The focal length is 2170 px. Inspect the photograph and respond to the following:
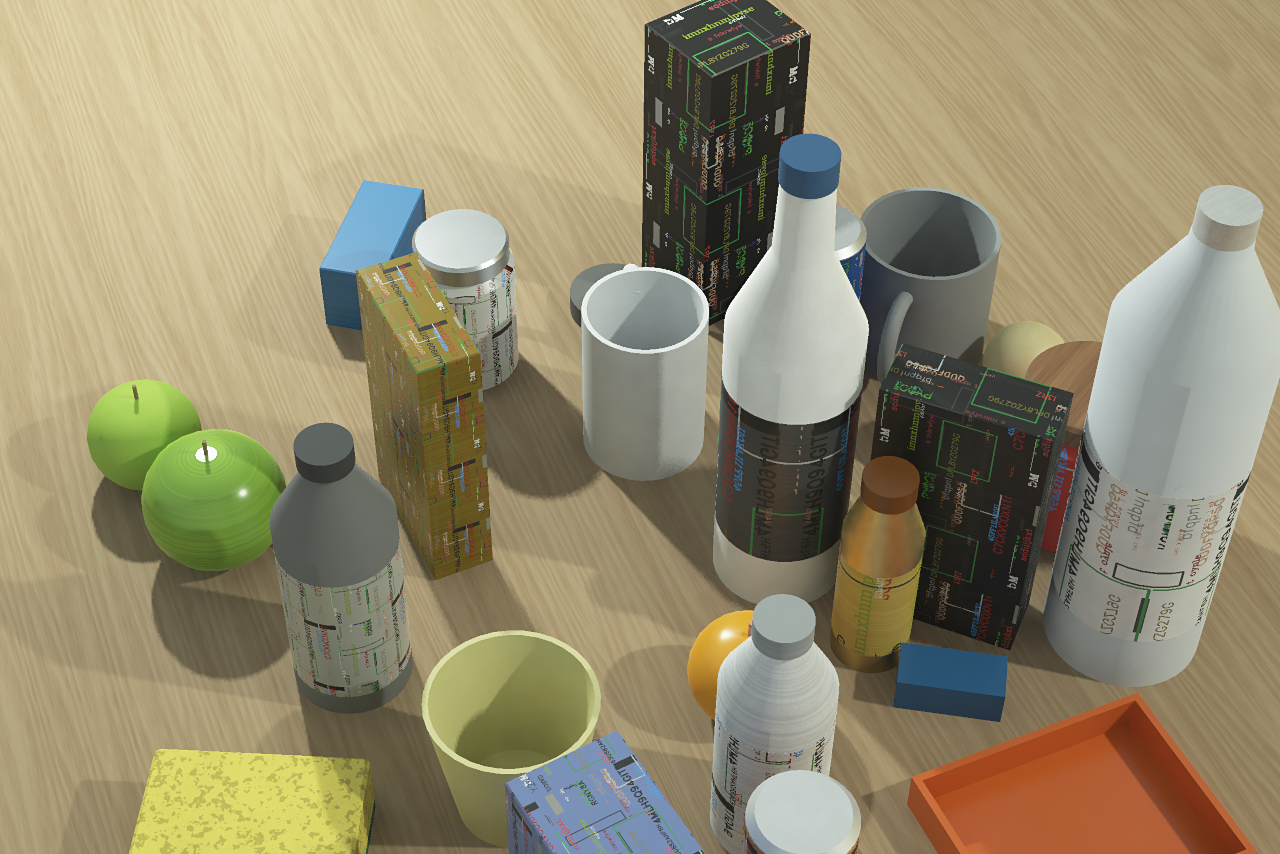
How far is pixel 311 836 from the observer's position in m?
1.089

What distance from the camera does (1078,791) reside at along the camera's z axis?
1.158 meters

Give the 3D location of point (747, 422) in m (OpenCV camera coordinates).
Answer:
(0.057, -0.002, 1.154)

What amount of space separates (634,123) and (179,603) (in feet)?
1.705

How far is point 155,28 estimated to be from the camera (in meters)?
1.640

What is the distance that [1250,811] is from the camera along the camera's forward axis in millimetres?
1154

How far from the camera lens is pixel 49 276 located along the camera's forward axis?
144.3 centimetres

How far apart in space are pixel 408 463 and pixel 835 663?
0.266 metres

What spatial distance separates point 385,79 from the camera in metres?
1.598

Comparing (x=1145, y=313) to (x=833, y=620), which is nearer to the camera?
(x=1145, y=313)

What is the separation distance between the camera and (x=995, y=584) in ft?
3.922

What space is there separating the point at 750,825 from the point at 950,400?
262 mm

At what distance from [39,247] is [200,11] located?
0.283 metres

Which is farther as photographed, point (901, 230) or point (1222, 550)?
point (901, 230)

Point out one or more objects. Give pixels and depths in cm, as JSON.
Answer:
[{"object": "block", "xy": [951, 682], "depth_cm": 118.4}]

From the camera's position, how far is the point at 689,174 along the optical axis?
4.387ft

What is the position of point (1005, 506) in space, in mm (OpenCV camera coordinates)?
(194, 42, 1151)
